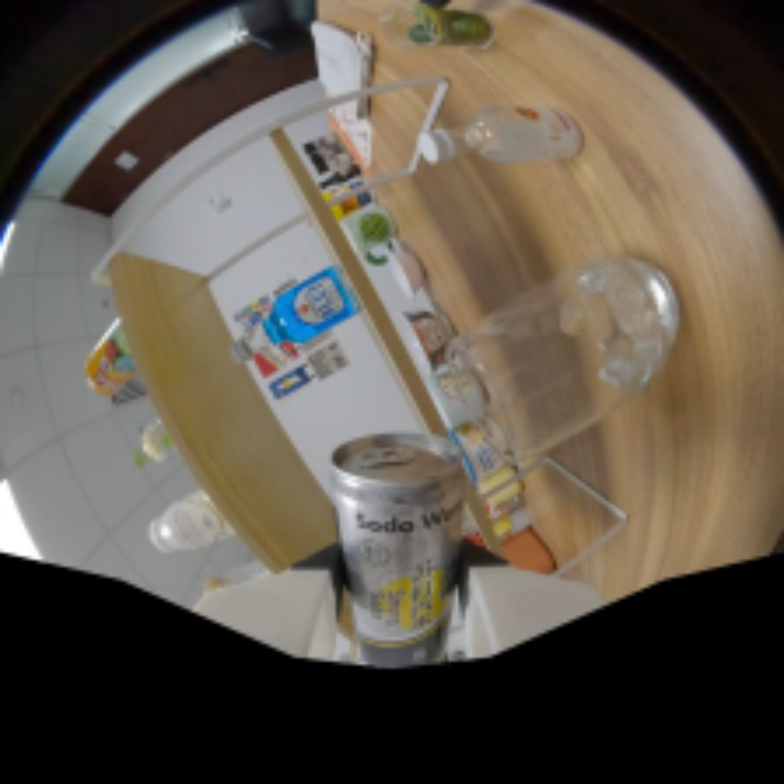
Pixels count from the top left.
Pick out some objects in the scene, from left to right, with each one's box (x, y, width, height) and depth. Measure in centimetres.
- white bottle: [150, 490, 84, 63], 21.0 cm
- blue detergent pouch: [262, 266, 98, 77], 18.8 cm
- clear glass with ice: [448, 259, 231, 207], 9.9 cm

